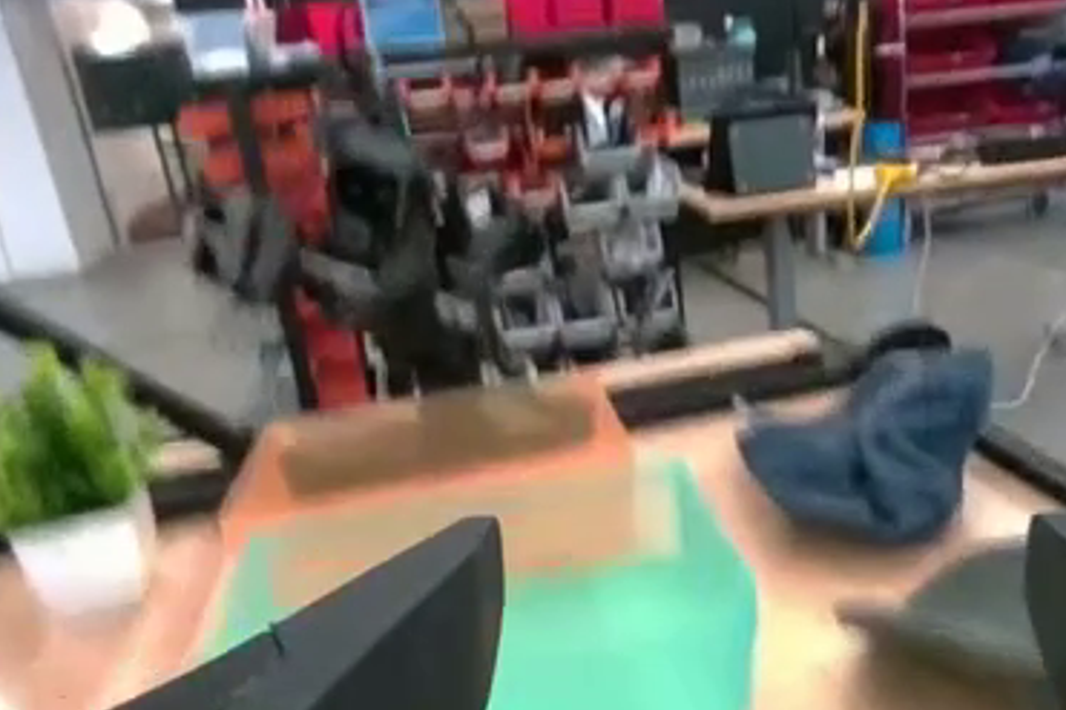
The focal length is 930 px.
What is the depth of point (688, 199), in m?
2.616
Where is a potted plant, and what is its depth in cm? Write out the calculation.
Pixel: (47, 478)
Edge pixels: (28, 580), (102, 368)
Apparent size = √((102 − 28)² + (580 − 368)²) = 225 px
Physical size ≈ 13.9 cm
Depth = focal length × physical size ÷ apparent size = 930 × 13.9 ÷ 225 = 57.5 cm
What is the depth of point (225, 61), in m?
2.795
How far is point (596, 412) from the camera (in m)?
0.673
